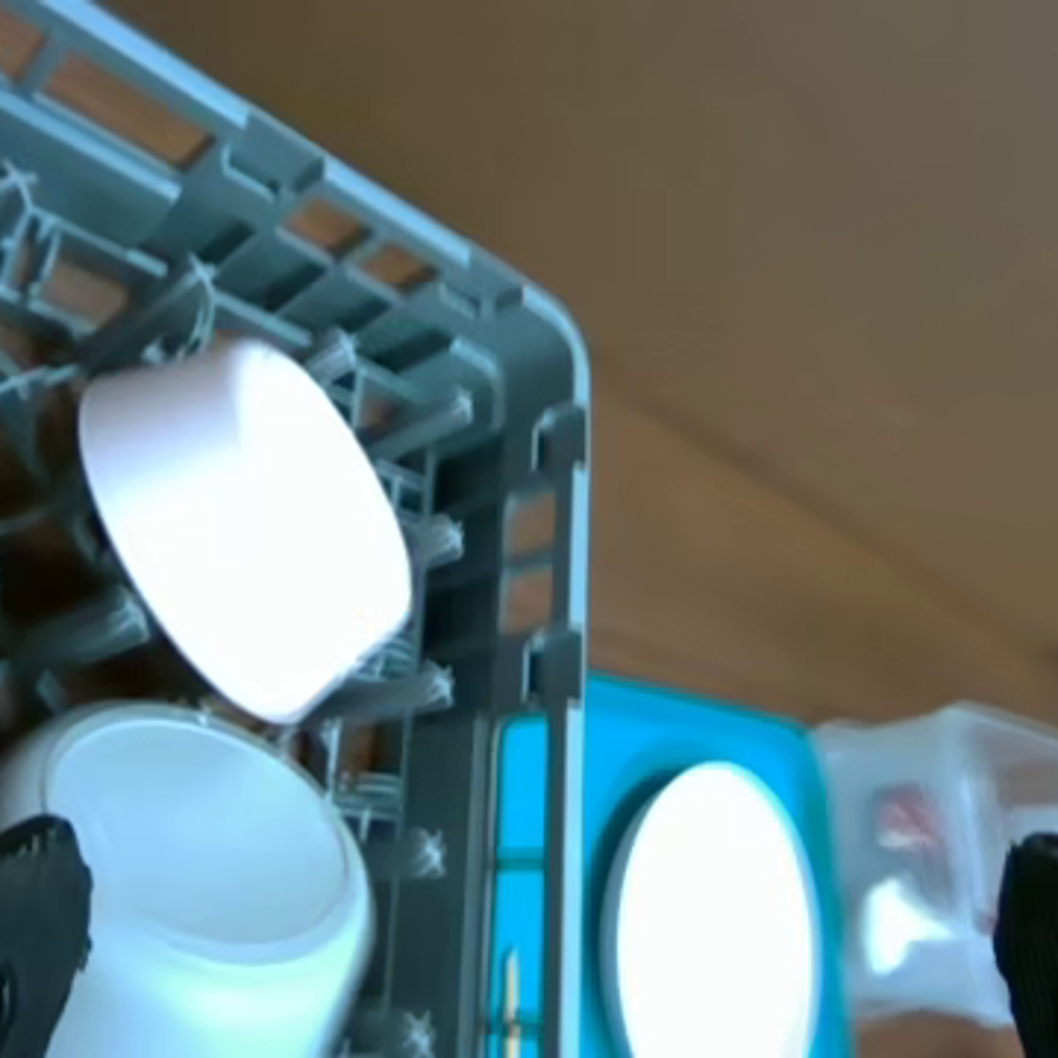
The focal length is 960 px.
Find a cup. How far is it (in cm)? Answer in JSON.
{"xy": [245, 512], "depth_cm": 25.1}
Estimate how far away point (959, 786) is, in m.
0.568
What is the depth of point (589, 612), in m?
0.524
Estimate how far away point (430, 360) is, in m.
0.412
